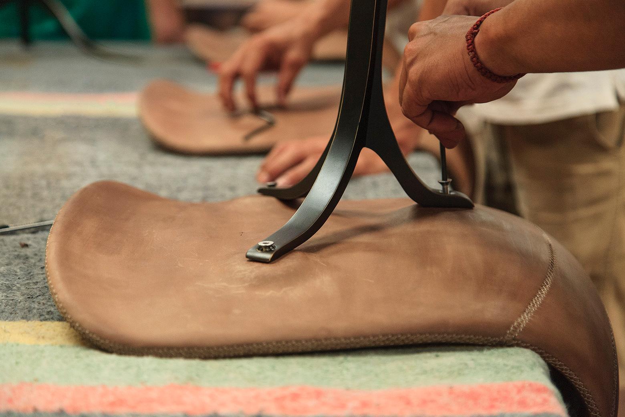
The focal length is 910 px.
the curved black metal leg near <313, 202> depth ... 0.805 m
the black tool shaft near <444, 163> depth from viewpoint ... 0.867 m
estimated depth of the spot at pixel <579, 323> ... 0.748 m
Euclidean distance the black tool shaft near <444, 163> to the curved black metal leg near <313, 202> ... 0.145 m
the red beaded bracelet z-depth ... 0.755 m
